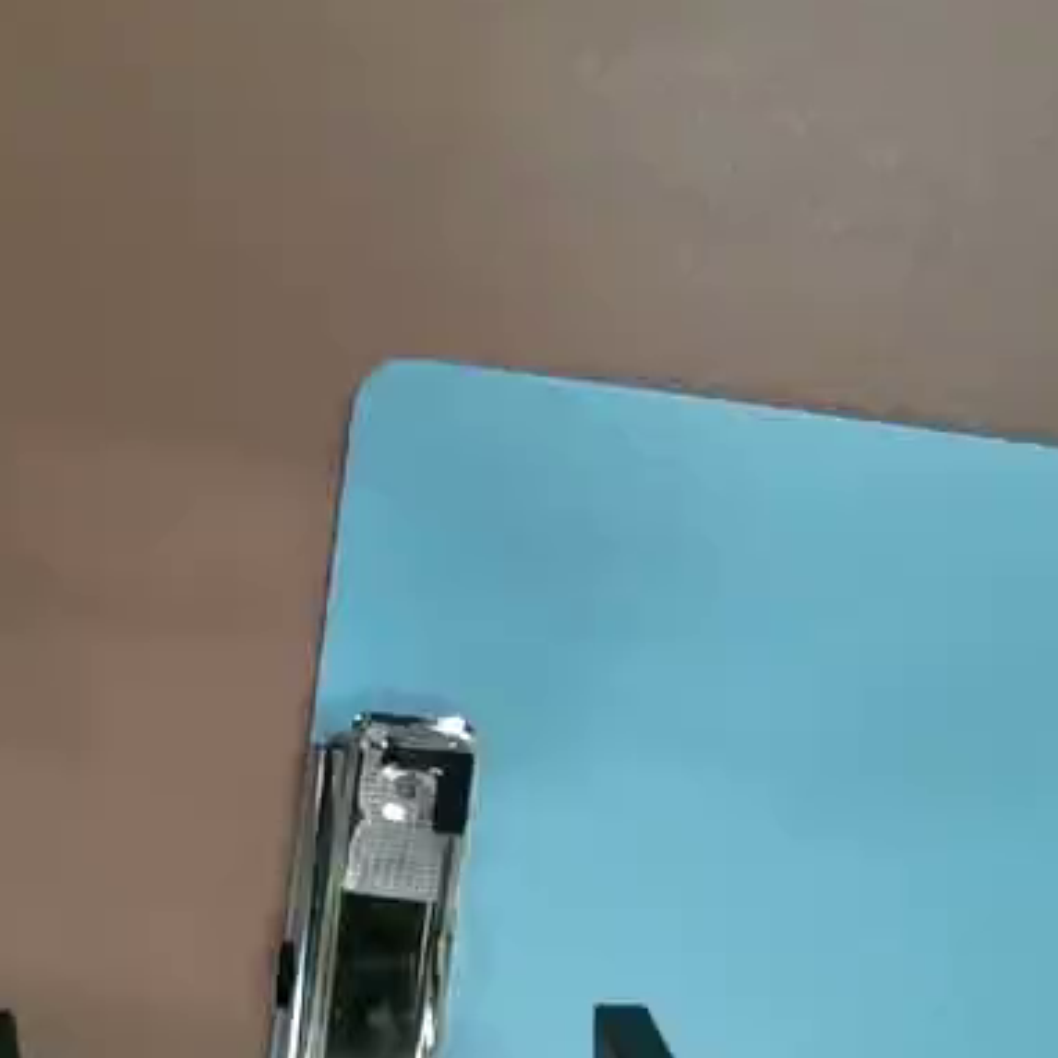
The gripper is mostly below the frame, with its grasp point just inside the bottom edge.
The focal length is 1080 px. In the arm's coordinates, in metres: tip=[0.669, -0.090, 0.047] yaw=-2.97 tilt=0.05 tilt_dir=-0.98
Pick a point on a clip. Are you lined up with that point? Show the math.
Clip: at (380, 984)
Spot straight below the gripper: (331, 939)
Offset right in the image ~ 0.009 m
Offset up in the image ~ -0.008 m
Image right, in the arm's axes = (cos(yaw), sin(yaw)) = (cos(-2.97), sin(-2.97)) = (-0.985, -0.171)
Image up, in the arm's axes = (-sin(yaw), cos(yaw)) = (0.171, -0.985)
Move = offset right * image right + offset up * image up = 0.009 * (-0.985, -0.171) + (-0.008) * (0.171, -0.985) = (-0.010, 0.006) m
Target = tip + move = (0.669, -0.090) + (-0.010, 0.006) = (0.659, -0.084) m
Distance to move = sqrt((-0.010)**2 + 0.006**2) = 0.012 m
Lined up (within 0.02 m)? 0.012 < 0.02, so yes
